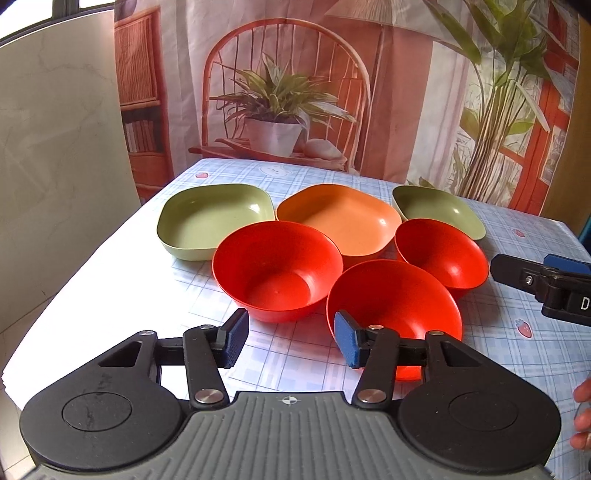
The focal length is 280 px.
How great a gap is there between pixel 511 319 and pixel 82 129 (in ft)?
3.954

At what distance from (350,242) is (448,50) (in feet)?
1.541

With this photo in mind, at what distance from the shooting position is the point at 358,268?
23.6 cm

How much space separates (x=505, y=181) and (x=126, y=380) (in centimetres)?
74.2

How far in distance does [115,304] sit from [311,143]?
53.0cm

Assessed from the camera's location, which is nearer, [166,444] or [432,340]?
[166,444]

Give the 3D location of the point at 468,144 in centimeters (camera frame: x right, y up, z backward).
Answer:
(40.4, 23.7, -49.7)

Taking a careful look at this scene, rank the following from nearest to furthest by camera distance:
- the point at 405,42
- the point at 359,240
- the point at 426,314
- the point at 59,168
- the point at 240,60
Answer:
the point at 426,314 → the point at 359,240 → the point at 405,42 → the point at 240,60 → the point at 59,168

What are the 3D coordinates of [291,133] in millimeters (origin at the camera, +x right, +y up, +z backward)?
(4, 270, -608)

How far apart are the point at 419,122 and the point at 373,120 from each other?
0.339 feet

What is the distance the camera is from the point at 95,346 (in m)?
0.219

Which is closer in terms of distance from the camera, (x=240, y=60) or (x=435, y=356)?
(x=435, y=356)

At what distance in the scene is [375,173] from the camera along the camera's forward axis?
24.66 inches

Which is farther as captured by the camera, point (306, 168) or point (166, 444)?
point (306, 168)

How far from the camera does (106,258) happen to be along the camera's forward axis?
31.5 centimetres

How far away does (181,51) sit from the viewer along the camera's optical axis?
1.749 feet

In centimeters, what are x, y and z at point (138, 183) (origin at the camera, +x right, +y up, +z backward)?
(-53.3, 22.9, -84.9)

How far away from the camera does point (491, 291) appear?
287 mm

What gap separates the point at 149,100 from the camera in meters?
0.640

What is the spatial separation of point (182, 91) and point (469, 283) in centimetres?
75.7

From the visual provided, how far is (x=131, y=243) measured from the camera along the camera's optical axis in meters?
0.340

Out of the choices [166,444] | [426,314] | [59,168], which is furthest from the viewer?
[59,168]

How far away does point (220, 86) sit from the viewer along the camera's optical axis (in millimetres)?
579
